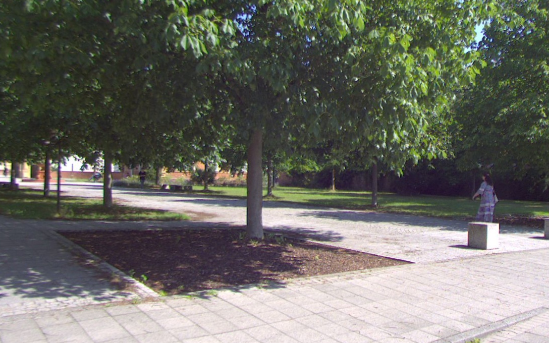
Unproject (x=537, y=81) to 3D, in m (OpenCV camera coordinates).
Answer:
(8.26, -2.74, 15.01)

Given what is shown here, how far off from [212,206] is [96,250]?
10305 millimetres

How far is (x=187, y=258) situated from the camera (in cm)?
746

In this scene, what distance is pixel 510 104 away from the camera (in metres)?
13.4

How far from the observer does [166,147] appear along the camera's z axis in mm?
15410

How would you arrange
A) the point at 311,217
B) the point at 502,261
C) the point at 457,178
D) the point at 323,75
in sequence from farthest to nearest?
1. the point at 457,178
2. the point at 311,217
3. the point at 502,261
4. the point at 323,75

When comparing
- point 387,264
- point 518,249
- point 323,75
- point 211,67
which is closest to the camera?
point 211,67

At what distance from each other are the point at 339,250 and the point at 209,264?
101 inches

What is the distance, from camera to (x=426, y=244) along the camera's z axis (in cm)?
976

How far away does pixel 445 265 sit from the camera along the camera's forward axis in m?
7.61

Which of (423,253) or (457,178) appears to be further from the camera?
(457,178)

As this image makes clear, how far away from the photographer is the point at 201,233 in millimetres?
9390

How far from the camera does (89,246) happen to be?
843cm

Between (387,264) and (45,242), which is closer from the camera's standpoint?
(387,264)

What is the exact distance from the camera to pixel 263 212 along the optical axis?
53.5 feet

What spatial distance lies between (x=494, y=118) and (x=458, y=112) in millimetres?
1288

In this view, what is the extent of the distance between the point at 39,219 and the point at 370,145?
742cm

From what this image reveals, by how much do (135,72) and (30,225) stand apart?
5164mm

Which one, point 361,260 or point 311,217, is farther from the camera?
point 311,217

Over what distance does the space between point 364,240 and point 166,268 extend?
4595 mm

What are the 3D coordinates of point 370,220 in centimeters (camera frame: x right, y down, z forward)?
(279, 137, 1418)

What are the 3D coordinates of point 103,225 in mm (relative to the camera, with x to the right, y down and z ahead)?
(-3496, 1090, 10814)

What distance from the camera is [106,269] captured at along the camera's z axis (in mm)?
6876
